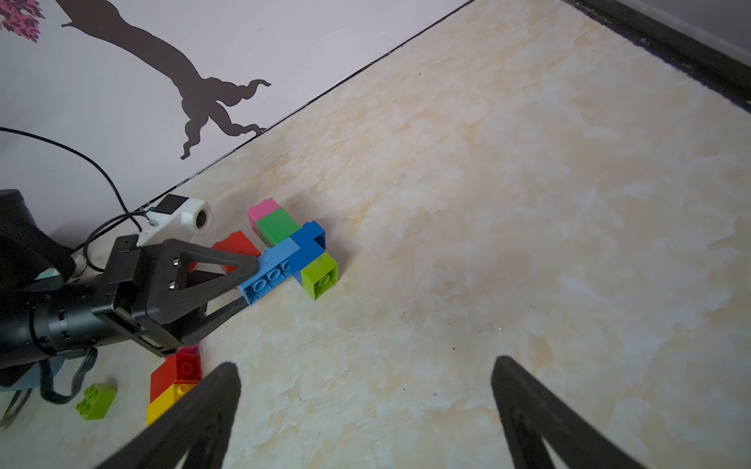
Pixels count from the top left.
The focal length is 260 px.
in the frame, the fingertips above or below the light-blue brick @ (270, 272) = below
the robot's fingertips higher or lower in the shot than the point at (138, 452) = higher
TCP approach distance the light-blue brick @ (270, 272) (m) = 0.146
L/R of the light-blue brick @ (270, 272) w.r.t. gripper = left
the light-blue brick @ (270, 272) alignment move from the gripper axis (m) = left by 0.094, down by 0.064
